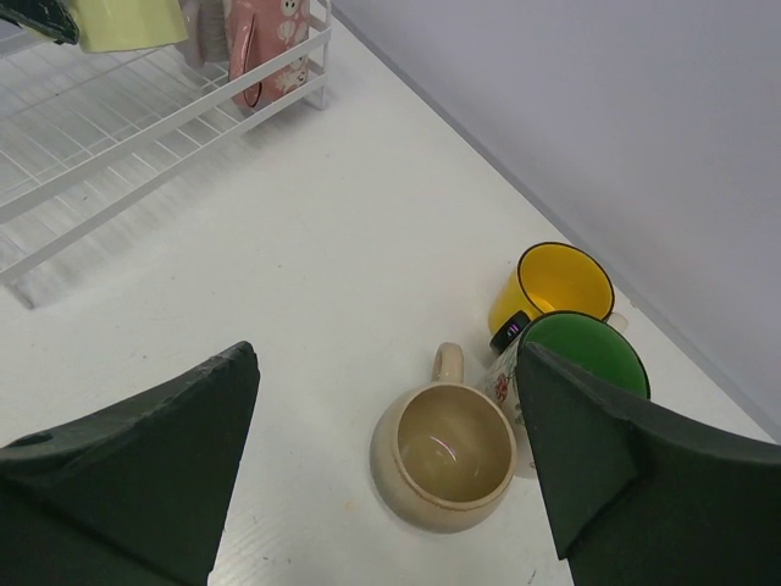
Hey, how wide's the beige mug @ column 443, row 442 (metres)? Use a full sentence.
A grasp on the beige mug @ column 443, row 442 requires a jaw opening of about 0.092 m.
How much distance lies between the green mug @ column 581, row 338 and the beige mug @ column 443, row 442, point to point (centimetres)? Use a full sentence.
distance from the green mug @ column 581, row 338 to the beige mug @ column 443, row 442 is roughly 13.8 cm
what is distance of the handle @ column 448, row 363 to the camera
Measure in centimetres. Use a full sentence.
Seen from the camera, the handle @ column 448, row 363 lies at a depth of 36.3 cm.
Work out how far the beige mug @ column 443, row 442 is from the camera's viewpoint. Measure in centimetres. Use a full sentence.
The beige mug @ column 443, row 442 appears at a camera distance of 38.7 cm.
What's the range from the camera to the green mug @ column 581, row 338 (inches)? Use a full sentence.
From the lens, the green mug @ column 581, row 338 is about 14.7 in away.
